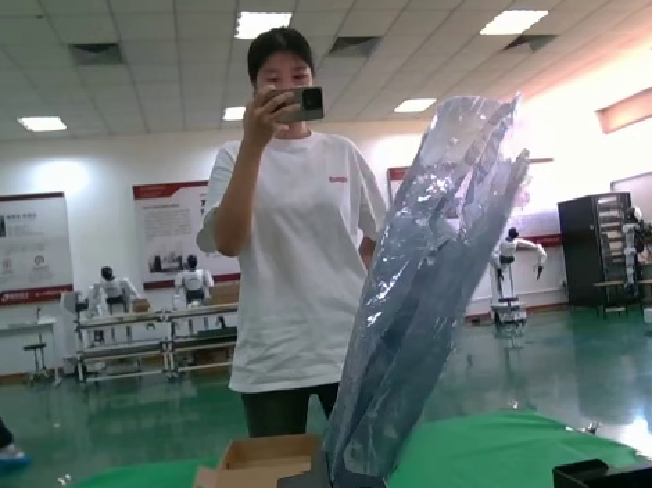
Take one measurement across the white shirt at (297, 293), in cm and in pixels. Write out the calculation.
True span ≈ 68.4 cm
Edge pixels: (276, 388), (334, 136)
Span in the image = √((334 − 276)² + (388 − 136)²) = 259 px
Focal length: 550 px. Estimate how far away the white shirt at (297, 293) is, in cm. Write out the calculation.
Distance from the camera = focal length × true span ÷ span in the image = 550 × 68.4 ÷ 259 = 145.3 cm
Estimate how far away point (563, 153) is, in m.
9.195
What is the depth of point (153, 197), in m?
8.540
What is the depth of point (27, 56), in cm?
568.4
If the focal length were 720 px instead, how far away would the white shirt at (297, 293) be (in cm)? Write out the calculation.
Distance from the camera = focal length × true span ÷ span in the image = 720 × 68.4 ÷ 259 = 190.1 cm
